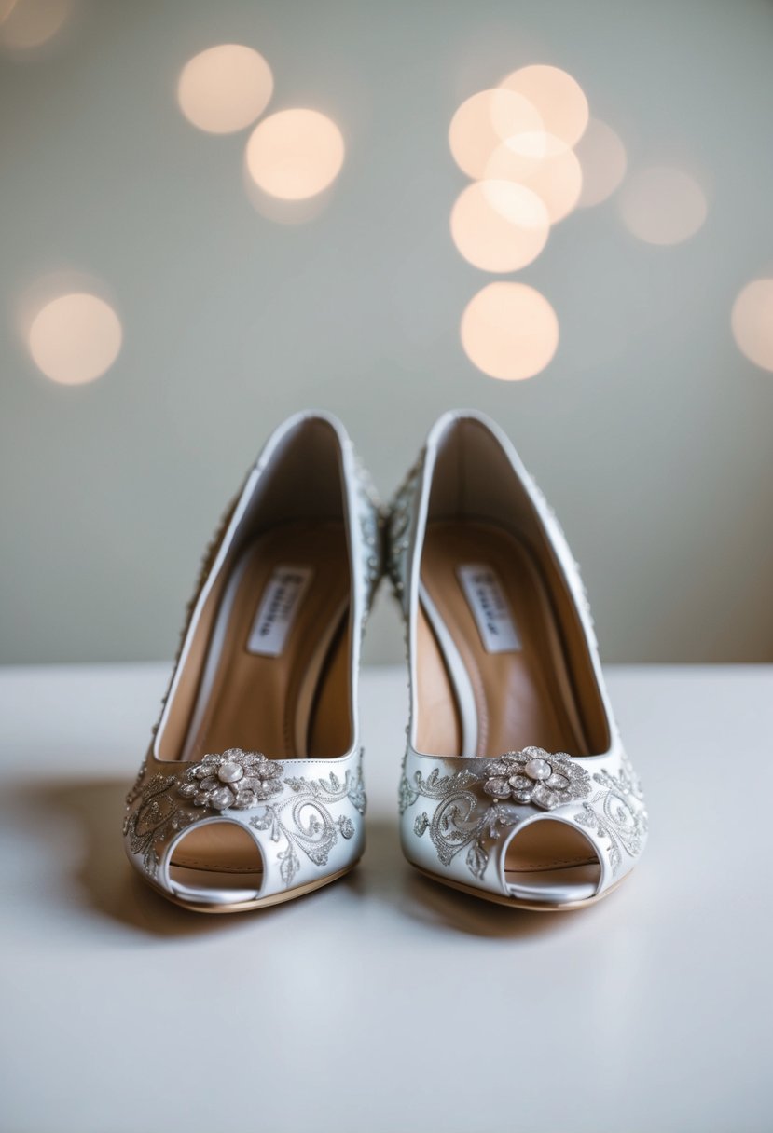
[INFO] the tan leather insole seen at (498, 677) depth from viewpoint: 38 cm.
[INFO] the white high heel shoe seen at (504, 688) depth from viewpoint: 38 cm.
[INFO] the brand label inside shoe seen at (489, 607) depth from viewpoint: 40 cm.
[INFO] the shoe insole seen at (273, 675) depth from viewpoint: 39 cm.
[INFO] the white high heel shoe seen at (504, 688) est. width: 6 cm.
